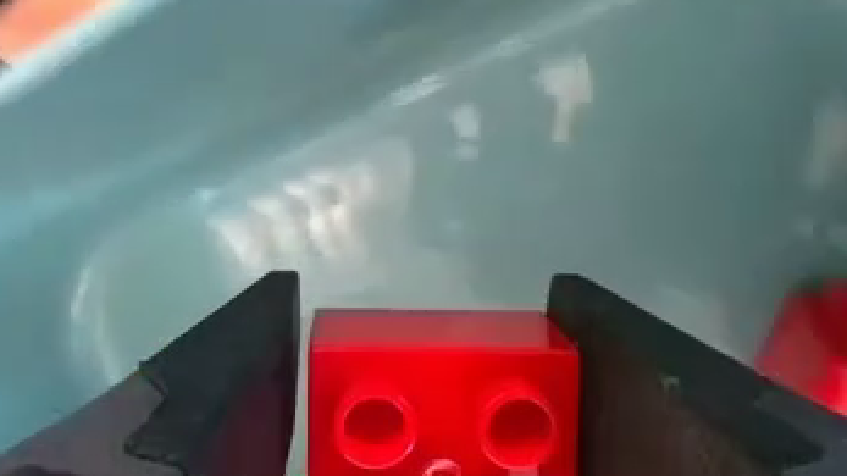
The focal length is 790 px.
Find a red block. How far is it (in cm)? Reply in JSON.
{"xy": [440, 455], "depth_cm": 8.9}
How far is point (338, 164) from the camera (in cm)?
16.5
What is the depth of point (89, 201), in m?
0.162
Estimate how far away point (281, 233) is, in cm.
17.2
